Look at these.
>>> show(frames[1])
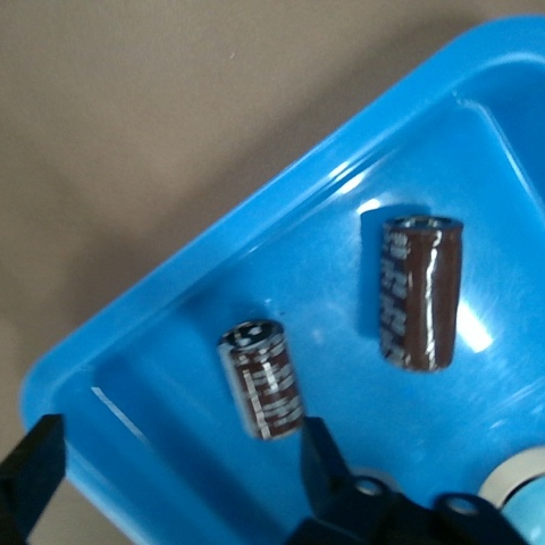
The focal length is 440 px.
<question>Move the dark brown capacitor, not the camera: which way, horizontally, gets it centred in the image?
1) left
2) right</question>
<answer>1)</answer>
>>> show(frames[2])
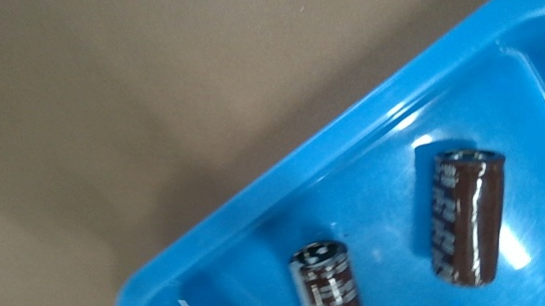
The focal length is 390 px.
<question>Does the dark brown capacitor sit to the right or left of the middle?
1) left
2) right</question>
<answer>2)</answer>
